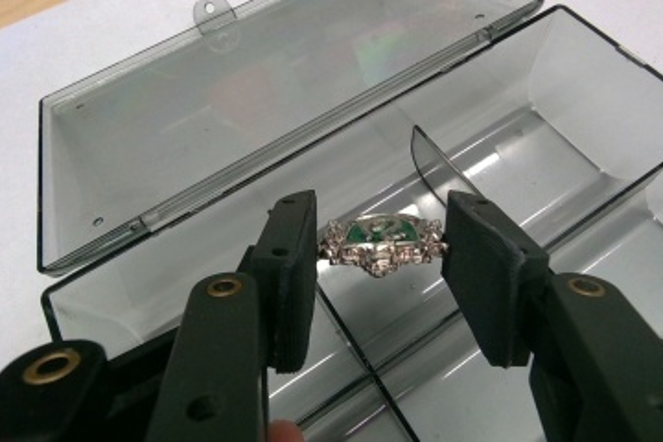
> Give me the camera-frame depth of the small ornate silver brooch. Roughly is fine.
4 inches
